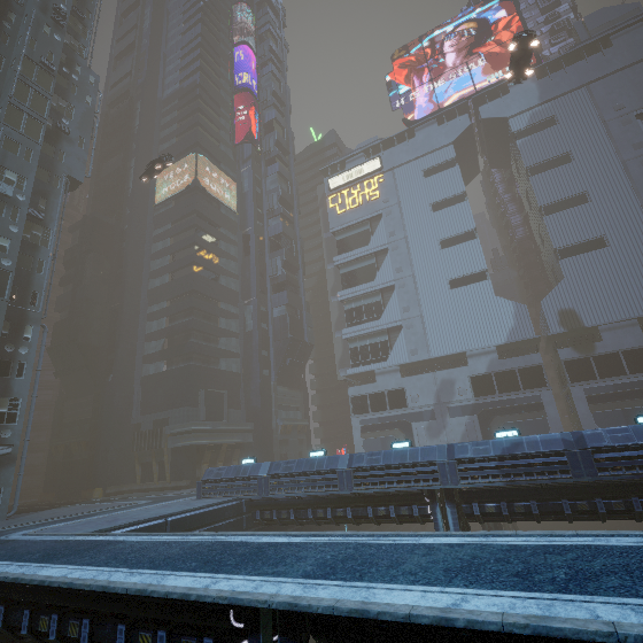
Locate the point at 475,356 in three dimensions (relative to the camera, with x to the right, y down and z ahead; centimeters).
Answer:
(1865, 418, 4394)

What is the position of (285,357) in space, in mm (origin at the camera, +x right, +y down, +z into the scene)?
(-5037, 5041, 51906)

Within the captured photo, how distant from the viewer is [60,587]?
393 inches

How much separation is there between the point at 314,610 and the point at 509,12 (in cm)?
7454

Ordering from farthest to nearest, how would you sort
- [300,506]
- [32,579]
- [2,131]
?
[2,131]
[300,506]
[32,579]

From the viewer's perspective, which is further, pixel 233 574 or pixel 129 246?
pixel 129 246

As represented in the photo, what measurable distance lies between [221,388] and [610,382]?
4329 cm

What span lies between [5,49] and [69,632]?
1820 inches

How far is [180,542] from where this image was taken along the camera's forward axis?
482 inches

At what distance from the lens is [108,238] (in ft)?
169

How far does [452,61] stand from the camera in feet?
183

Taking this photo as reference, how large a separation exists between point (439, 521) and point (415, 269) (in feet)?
120

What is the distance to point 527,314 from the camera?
42.4m

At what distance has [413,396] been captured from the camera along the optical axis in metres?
46.3

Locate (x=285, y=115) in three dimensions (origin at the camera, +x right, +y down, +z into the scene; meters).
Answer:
(-6.85, -39.46, 69.78)

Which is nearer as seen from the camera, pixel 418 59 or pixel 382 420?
pixel 382 420

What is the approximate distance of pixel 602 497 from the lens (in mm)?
16844

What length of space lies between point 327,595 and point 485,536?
4.66 meters

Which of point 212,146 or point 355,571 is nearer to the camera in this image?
point 355,571

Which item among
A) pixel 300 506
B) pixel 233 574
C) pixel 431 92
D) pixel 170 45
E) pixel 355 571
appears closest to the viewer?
pixel 355 571

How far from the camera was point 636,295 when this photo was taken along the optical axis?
37.6 metres

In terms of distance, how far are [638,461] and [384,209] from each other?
4628cm

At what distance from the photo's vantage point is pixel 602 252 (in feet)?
131
